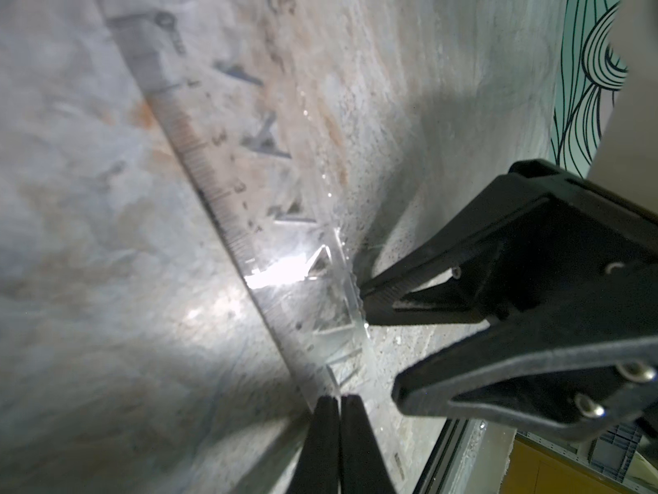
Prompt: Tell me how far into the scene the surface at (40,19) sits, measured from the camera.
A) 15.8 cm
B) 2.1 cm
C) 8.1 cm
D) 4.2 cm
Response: D)

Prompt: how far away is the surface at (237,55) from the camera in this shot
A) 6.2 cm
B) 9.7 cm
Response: A)

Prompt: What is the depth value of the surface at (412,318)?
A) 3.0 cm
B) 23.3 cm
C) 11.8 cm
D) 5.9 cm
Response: C)

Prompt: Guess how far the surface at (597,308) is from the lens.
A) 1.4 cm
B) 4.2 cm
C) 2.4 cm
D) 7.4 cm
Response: D)

